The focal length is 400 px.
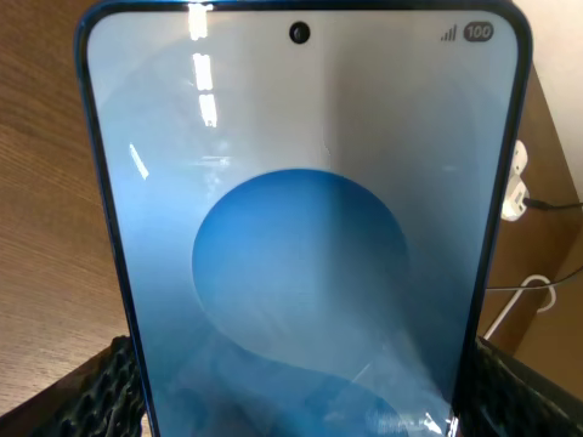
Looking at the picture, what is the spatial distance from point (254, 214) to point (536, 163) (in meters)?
0.685

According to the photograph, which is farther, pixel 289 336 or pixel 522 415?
pixel 289 336

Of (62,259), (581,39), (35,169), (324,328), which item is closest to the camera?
(324,328)

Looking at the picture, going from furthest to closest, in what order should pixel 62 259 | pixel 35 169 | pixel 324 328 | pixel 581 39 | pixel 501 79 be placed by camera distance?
pixel 581 39 > pixel 62 259 > pixel 35 169 > pixel 324 328 > pixel 501 79

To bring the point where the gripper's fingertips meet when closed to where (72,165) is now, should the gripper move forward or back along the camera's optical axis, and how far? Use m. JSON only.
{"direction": "forward", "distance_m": 0.163}

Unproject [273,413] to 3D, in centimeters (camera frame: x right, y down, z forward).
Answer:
(-0.4, 4.7, 9.5)

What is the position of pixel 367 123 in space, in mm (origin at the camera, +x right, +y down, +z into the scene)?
(14, -17, 70)

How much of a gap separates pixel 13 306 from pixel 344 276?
268mm

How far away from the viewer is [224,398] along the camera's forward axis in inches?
3.71

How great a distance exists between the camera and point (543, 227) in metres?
0.716

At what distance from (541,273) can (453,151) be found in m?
0.861

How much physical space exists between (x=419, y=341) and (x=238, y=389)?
4.3 centimetres

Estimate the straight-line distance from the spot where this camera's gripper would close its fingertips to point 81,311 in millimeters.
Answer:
248

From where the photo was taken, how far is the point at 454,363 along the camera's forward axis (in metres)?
0.086

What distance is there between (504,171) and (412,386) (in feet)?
0.172

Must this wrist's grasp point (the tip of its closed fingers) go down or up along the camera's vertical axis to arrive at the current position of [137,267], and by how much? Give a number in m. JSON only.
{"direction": "up", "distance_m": 0.024}

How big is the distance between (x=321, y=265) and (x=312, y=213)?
12mm

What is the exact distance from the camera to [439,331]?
0.275 ft

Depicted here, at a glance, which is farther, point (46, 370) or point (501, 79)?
point (46, 370)

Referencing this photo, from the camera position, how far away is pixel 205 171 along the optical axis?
7.4 cm

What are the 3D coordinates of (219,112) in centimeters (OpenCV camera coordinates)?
(-1.3, -1.9, 7.0)

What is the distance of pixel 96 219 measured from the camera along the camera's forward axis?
27.5cm

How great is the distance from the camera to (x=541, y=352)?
2.625 ft

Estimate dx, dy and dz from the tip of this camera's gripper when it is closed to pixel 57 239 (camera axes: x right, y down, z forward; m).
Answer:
(-0.157, -0.020, 0.170)

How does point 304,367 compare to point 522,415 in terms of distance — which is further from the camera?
point 304,367

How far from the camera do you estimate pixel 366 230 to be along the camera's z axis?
0.253 ft

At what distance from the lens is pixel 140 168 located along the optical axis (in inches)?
2.92
